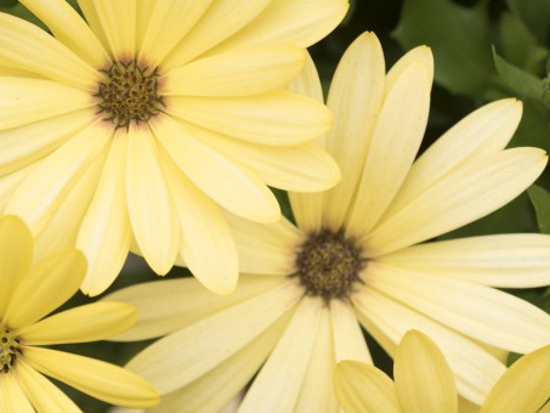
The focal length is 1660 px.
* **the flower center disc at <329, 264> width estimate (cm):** 1
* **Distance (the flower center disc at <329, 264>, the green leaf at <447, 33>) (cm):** 5
